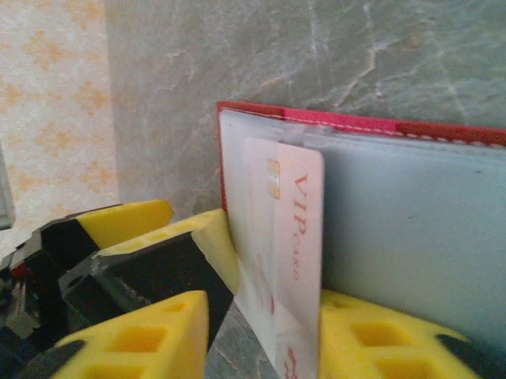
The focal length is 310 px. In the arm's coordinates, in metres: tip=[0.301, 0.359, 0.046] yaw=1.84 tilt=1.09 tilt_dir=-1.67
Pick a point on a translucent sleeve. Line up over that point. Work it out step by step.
Translucent sleeve: at (411, 237)
Going straight down, the gripper lands at: (282, 296)
Gap right in the picture ≈ 0.036 m
Gap up in the picture ≈ 0.028 m
Picture right, in the arm's axes = (cos(yaw), sin(yaw)) = (cos(1.84), sin(1.84)) = (-0.266, 0.964)
Picture up, in the arm's axes = (-sin(yaw), cos(yaw)) = (-0.964, -0.266)
Move = gap right · picture right + gap up · picture up = 0.036 · (-0.266, 0.964) + 0.028 · (-0.964, -0.266) = (-0.037, 0.027) m
New position = tip + move = (0.301, 0.359) + (-0.037, 0.027) = (0.264, 0.386) m
Distance to move = √((-0.037)² + 0.027²) = 0.046 m
Lined up before the move (within 0.02 m)? 0.046 ≥ 0.02, so no
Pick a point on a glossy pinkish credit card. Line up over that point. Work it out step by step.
Glossy pinkish credit card: at (299, 237)
Going straight down, the gripper lands at: (282, 296)
Gap right in the picture ≈ 0.010 m
Gap up in the picture ≈ 0.022 m
Picture right, in the arm's axes = (cos(yaw), sin(yaw)) = (cos(1.84), sin(1.84)) = (-0.266, 0.964)
Picture up, in the arm's axes = (-sin(yaw), cos(yaw)) = (-0.964, -0.266)
Move = gap right · picture right + gap up · picture up = 0.010 · (-0.266, 0.964) + 0.022 · (-0.964, -0.266) = (-0.024, 0.004) m
New position = tip + move = (0.301, 0.359) + (-0.024, 0.004) = (0.277, 0.363) m
Distance to move = √((-0.024)² + 0.004²) = 0.024 m
Lined up before the move (within 0.02 m)? 0.024 ≥ 0.02, so no
